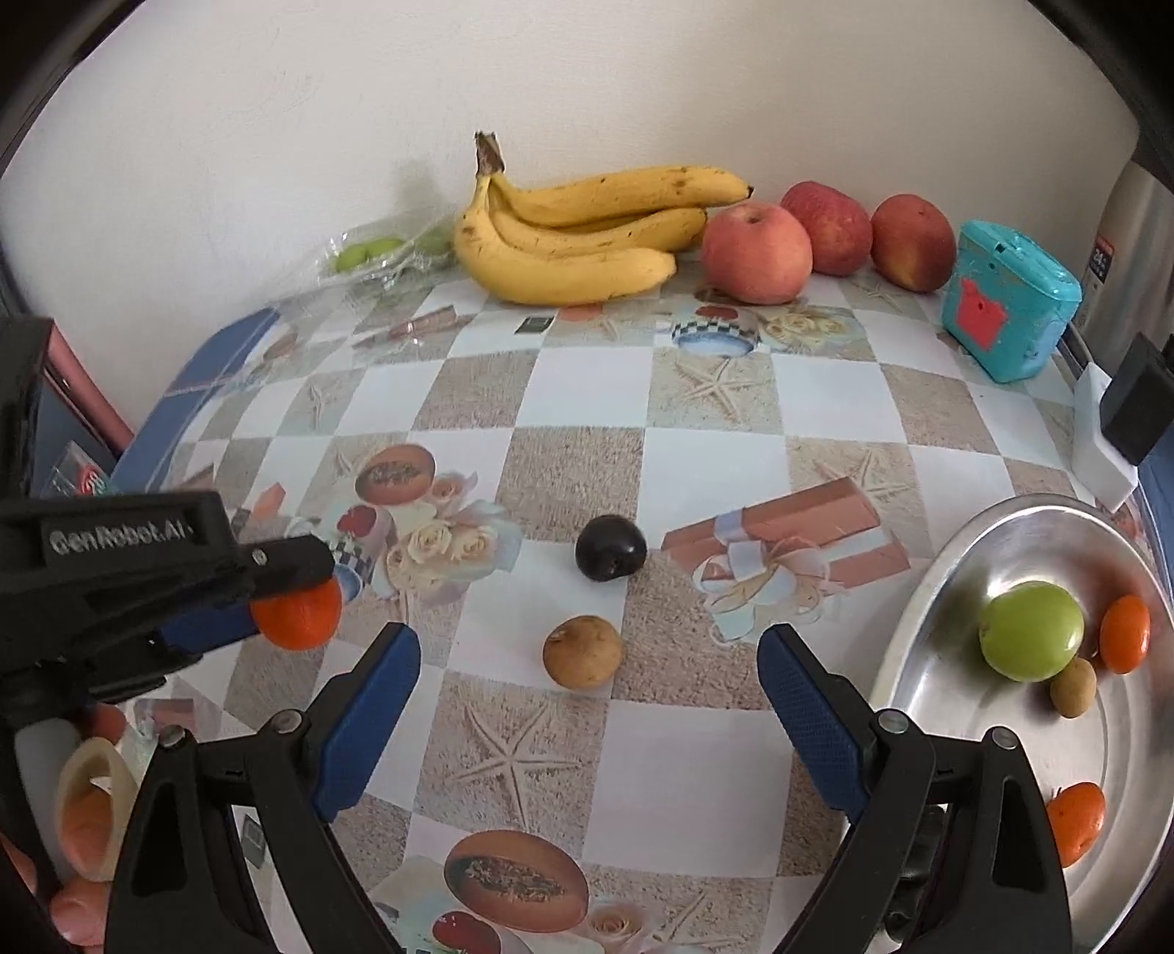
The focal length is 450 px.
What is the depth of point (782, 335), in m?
0.233
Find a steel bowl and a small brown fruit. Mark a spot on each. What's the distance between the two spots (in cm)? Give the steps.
Steel bowl: at (935, 674), depth ≈ 12.1 cm
Small brown fruit: at (585, 650), depth ≈ 13.9 cm
Difference in the image plane ≈ 13.2 cm
Depth difference = 13.9 - 12.1 = 1.8 cm
Total distance = √(difference in the image plane² + depth difference²) = √(13.2² + 1.8²) = 13.3 cm
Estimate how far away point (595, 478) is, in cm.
20.1
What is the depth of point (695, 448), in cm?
19.9
